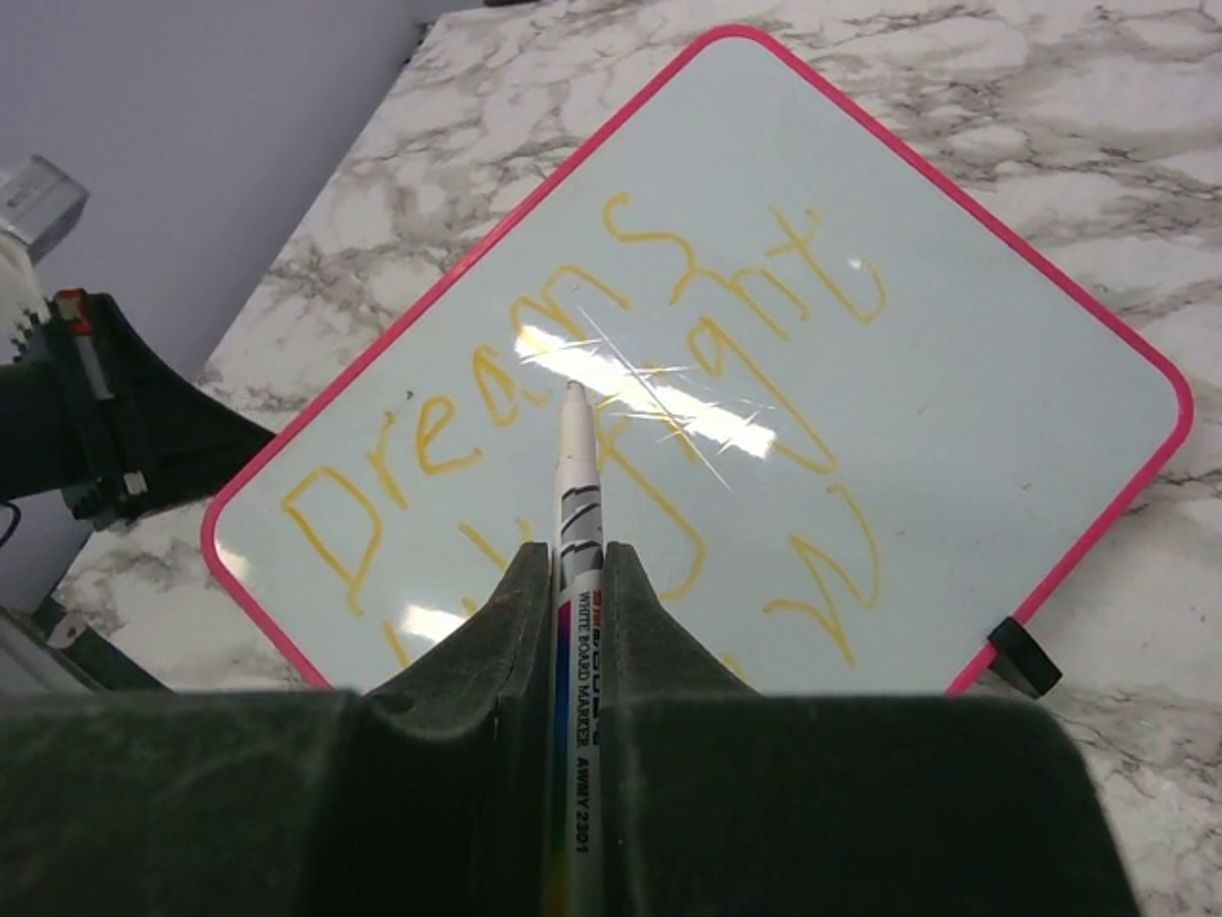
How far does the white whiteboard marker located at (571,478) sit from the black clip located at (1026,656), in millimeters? Straight line: 234 millimeters.
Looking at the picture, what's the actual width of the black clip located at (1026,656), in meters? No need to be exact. Maybe 0.03 meters.
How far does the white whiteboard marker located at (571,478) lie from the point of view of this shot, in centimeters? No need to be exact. I'd estimate 15 centimeters.
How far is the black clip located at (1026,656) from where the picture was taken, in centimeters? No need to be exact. 29 centimeters or so.
